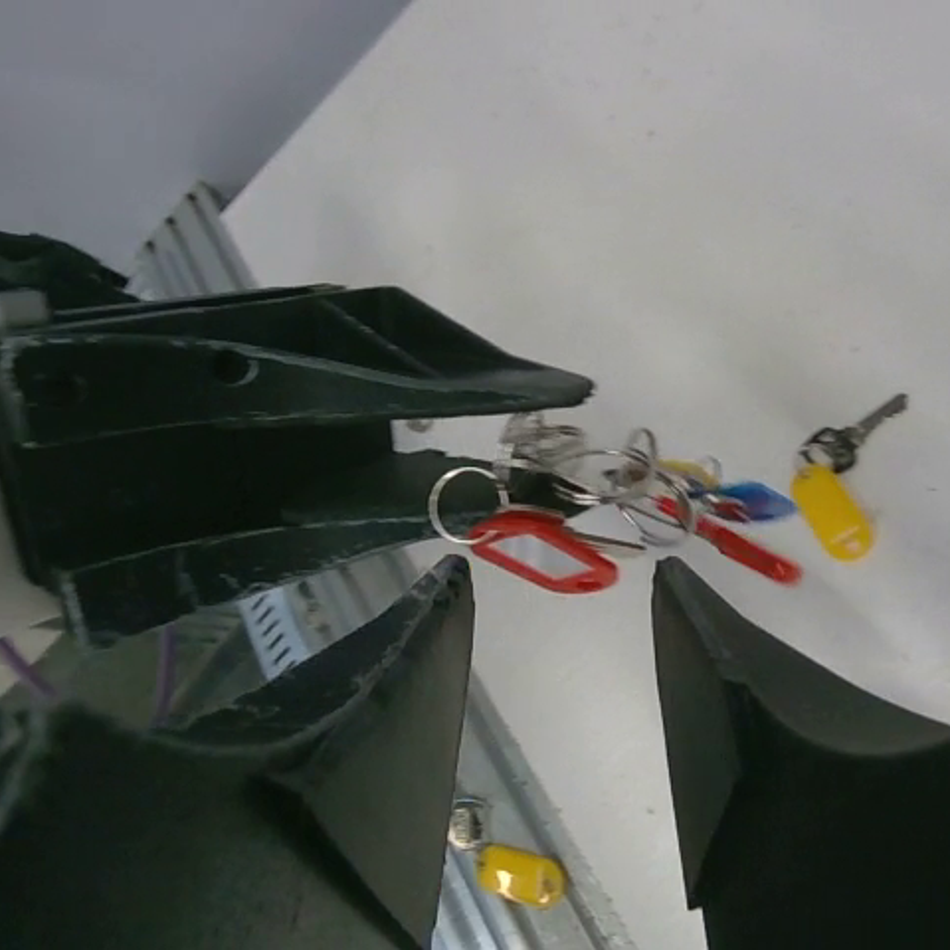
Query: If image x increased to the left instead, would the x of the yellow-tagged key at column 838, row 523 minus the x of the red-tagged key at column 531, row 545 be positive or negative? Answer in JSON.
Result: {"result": "negative"}
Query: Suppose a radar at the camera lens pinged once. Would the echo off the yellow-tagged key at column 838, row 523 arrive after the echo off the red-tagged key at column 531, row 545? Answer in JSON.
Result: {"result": "yes"}
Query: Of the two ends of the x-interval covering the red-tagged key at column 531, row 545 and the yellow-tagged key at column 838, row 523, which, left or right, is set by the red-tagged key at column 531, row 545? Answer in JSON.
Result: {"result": "left"}
